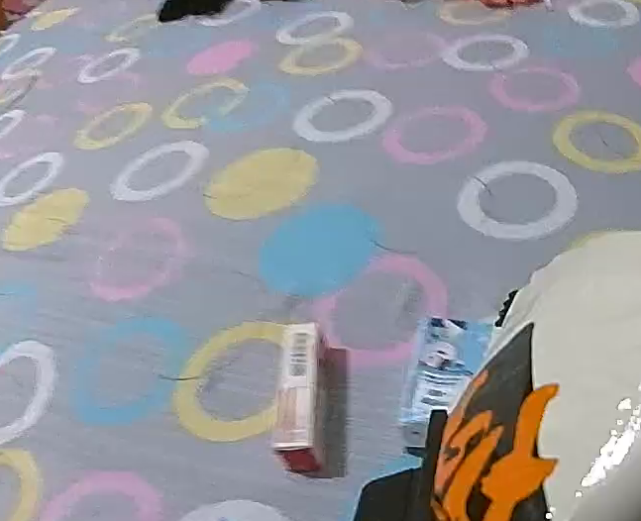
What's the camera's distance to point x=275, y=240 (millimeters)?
545
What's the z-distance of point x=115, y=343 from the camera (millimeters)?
498
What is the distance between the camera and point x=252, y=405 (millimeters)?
430
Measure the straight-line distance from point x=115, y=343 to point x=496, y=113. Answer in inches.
17.5
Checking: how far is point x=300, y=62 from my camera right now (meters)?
0.782
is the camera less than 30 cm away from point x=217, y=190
no
